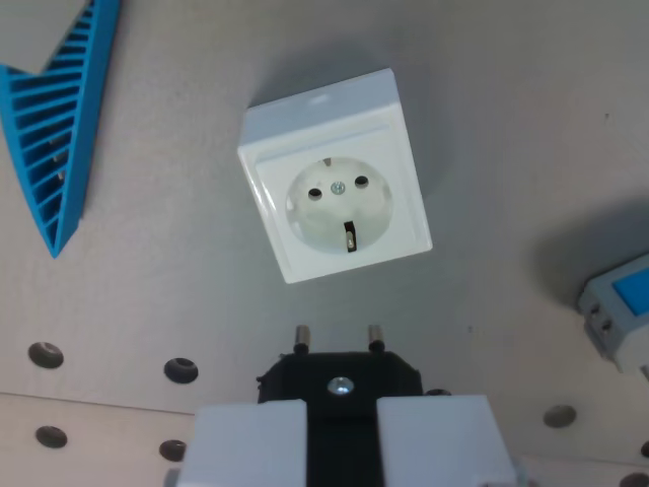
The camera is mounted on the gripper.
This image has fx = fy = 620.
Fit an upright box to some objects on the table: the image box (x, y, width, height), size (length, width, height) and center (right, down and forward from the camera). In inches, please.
- white power socket: [238, 69, 194, 214], [2.3, 2.3, 2.0], [0.2, -1.1, 9.8] in

